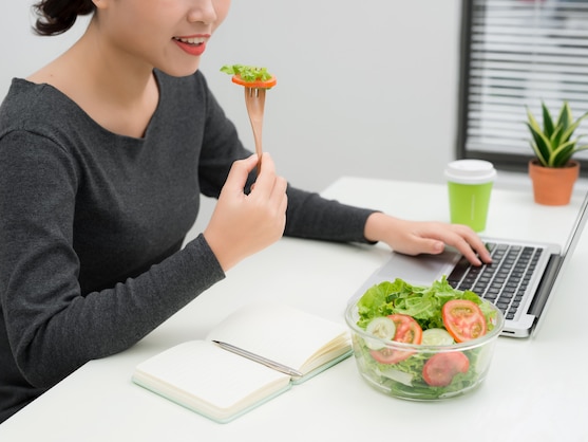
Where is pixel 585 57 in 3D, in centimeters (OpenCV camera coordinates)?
(89, -50, 250)

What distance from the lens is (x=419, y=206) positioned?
64.5 inches

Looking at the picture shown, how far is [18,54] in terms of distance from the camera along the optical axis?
203cm

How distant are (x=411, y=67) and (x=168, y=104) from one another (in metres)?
1.26

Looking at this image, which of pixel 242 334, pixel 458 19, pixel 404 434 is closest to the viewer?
pixel 404 434

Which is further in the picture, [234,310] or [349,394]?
[234,310]

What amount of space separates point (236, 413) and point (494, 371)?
319 millimetres

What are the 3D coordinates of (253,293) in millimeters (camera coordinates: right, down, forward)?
(-61, 110, 1238)

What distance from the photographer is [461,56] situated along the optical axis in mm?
2514

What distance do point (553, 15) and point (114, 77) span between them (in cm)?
170

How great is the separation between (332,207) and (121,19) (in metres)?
0.50

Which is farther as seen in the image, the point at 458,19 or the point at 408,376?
the point at 458,19

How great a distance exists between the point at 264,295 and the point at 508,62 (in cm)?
164

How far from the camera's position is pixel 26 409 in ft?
3.03

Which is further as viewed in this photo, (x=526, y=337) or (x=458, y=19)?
(x=458, y=19)

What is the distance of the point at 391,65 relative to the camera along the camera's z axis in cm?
251

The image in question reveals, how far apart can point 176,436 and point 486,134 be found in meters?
2.00

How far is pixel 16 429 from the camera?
89 cm

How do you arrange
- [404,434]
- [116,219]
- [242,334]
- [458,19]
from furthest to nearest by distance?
[458,19] > [116,219] > [242,334] > [404,434]

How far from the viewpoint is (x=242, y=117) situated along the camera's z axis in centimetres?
274

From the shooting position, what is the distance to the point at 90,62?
123cm

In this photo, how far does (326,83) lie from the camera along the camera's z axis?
2.60 metres

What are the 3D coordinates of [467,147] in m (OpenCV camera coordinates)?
(0.56, -0.24, 2.65)
